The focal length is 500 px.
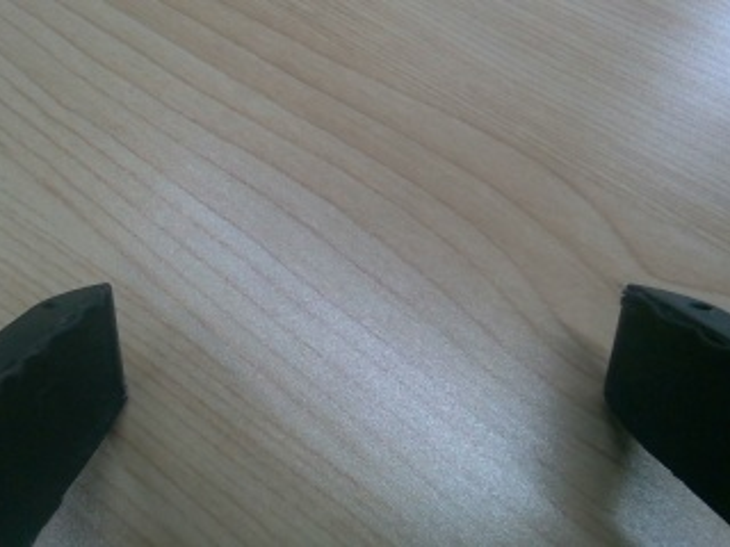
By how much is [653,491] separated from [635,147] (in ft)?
0.267

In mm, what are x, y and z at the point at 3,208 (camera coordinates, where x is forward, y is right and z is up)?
(108, -85, 15)

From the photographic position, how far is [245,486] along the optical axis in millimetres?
87

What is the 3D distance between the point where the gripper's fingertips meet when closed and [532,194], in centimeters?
5.0

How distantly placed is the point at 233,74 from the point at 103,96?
3.5cm

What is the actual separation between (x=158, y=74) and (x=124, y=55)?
13mm

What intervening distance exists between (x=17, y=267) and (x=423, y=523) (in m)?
0.099

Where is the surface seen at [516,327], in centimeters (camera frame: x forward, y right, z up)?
(10.6, 3.1, -1.1)

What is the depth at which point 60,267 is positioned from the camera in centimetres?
10.2

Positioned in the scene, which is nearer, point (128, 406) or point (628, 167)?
point (128, 406)

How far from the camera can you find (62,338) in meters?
0.064

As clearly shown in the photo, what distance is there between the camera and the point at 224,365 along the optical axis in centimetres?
9.6

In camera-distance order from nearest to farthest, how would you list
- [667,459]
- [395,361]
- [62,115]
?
[667,459] → [395,361] → [62,115]

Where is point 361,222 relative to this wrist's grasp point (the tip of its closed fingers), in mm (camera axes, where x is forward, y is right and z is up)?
(1, 1, 20)

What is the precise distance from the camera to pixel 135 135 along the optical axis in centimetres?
12.0

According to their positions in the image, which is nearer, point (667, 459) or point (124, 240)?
point (667, 459)

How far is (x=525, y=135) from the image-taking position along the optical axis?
0.129 meters

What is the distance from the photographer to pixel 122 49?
13.3 cm

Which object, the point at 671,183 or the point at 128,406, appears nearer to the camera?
the point at 128,406

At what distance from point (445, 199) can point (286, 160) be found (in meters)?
0.039

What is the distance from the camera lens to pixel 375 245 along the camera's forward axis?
0.366 ft

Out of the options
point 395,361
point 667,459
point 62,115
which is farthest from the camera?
point 62,115

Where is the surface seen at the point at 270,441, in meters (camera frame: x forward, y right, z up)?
(0.091, -0.018, -0.031)

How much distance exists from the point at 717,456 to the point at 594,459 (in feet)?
0.085

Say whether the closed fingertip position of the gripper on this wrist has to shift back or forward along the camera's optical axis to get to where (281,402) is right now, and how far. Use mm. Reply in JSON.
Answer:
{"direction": "back", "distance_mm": 18}

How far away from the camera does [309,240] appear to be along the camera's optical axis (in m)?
0.111

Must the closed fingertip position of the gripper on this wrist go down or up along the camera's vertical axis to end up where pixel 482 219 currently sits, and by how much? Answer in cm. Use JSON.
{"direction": "up", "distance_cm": 2.1}
